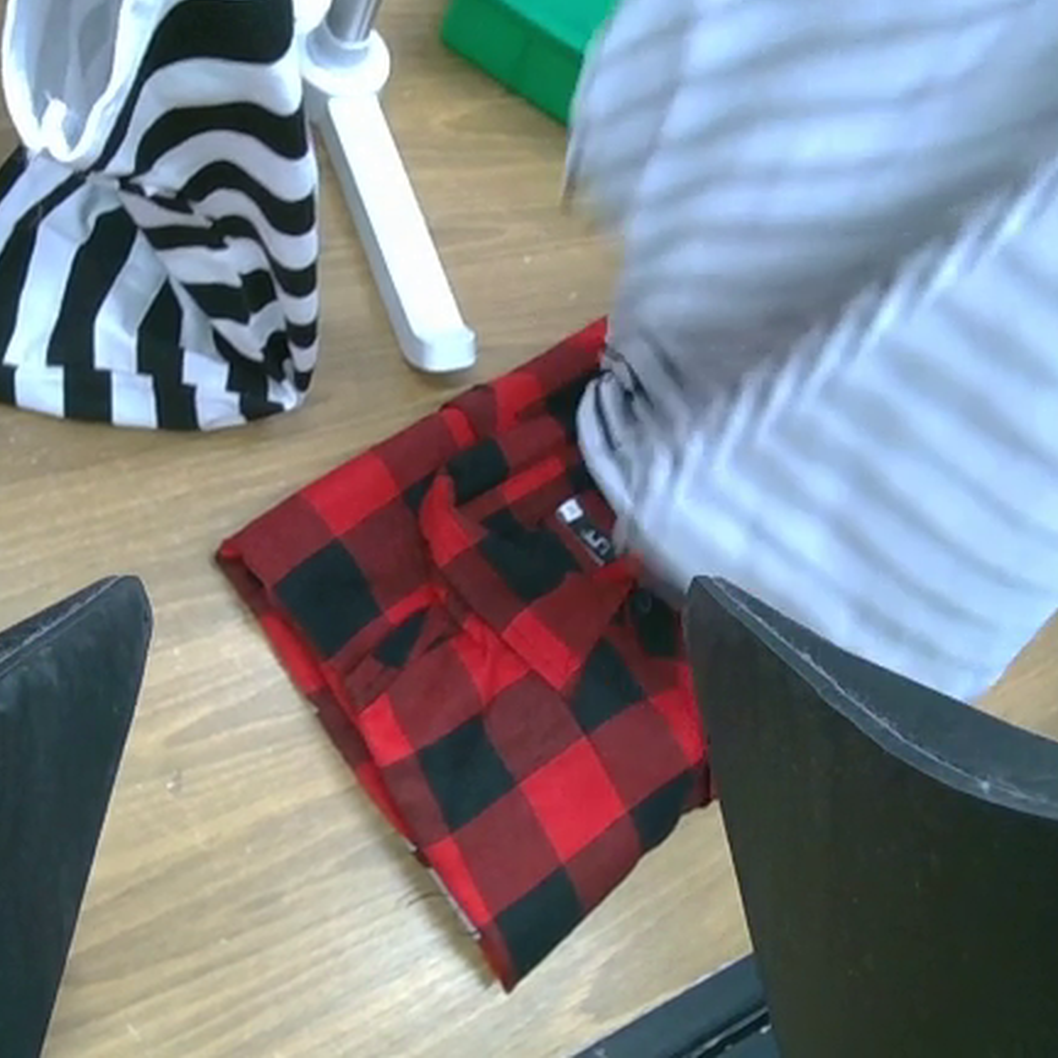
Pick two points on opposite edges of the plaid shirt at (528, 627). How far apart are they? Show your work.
True size ≈ 22.0 cm
Endpoints: (402, 431), (663, 837)
Apparent size = √((663 − 402)² + (837 − 431)²) = 483 px
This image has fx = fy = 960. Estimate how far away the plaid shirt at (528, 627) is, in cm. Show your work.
Distance = focal length × true size ÷ apparent size = 960 × 22.0 ÷ 483 = 43.7 cm
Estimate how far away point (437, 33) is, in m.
0.576
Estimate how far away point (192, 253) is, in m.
0.362
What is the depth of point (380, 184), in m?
0.496
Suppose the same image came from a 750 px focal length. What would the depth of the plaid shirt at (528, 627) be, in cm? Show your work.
Distance = focal length × true size ÷ apparent size = 750 × 22.0 ÷ 483 = 34.2 cm
